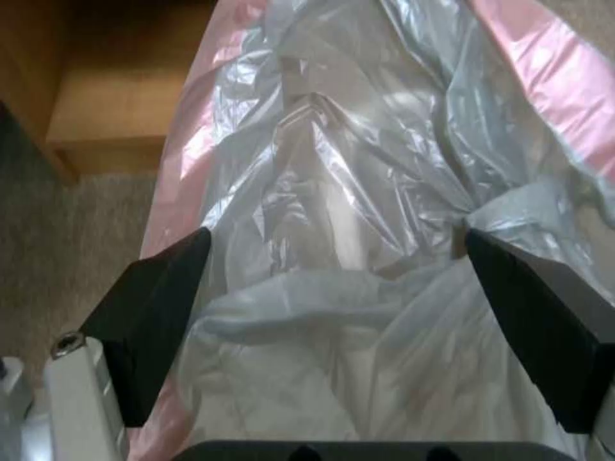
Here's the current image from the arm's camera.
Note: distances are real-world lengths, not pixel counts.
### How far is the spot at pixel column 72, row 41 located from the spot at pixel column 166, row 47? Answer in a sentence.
The spot at pixel column 166, row 47 lies at a distance from the spot at pixel column 72, row 41 of about 0.124 metres.

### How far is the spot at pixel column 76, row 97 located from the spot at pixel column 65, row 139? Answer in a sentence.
The spot at pixel column 65, row 139 lies at a distance from the spot at pixel column 76, row 97 of about 0.047 metres.

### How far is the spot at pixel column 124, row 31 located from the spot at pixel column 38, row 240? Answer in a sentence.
The spot at pixel column 38, row 240 lies at a distance from the spot at pixel column 124, row 31 of about 0.243 metres.

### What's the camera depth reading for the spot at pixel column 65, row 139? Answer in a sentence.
The estimated depth of the spot at pixel column 65, row 139 from the camera is 0.383 metres.

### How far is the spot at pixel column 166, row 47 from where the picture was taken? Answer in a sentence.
The range from the camera to the spot at pixel column 166, row 47 is 0.438 metres.

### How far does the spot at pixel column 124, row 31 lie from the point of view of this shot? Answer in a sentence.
The z-distance from the camera to the spot at pixel column 124, row 31 is 0.441 metres.

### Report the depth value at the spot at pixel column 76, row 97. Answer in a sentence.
The distance from the camera to the spot at pixel column 76, row 97 is 0.399 metres.

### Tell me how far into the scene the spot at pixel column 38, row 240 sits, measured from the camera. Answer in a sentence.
As far as I can tell, the spot at pixel column 38, row 240 is 0.409 metres from the camera.

